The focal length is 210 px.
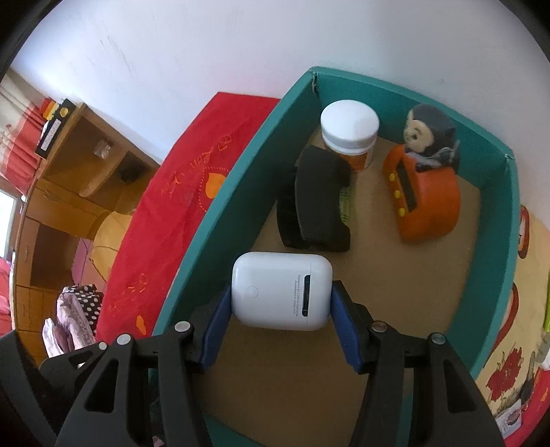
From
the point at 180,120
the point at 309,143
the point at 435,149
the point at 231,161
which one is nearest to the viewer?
the point at 435,149

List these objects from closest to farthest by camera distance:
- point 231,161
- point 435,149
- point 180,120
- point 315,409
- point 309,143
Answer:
point 435,149 < point 315,409 < point 309,143 < point 231,161 < point 180,120

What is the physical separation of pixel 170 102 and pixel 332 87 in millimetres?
313

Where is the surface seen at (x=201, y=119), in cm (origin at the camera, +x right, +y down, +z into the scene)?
(-9.0, -12.8, 22.7)

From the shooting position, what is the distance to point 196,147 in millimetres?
213

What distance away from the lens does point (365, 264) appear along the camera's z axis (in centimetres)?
13.4

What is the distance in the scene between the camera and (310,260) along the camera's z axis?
10.8 centimetres

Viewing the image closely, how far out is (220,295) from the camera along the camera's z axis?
99mm

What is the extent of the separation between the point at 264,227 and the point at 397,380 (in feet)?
0.435

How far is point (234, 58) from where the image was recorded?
166mm

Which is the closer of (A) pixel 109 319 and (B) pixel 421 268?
(B) pixel 421 268

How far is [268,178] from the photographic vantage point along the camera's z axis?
5.45 inches

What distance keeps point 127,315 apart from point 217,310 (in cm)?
18.1

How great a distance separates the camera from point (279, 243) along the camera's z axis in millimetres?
154

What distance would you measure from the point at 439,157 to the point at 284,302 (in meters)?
0.110

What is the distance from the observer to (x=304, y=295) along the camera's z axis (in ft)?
0.335

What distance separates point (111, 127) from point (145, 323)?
964mm

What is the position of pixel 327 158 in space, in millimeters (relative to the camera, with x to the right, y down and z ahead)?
(32, -40, 125)

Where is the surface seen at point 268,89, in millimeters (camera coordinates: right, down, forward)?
(-8, -143, 195)

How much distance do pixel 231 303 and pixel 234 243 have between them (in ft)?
0.131

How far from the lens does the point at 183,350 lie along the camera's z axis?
6.4cm

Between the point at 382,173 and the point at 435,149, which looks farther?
the point at 382,173

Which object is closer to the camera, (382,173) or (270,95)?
(382,173)
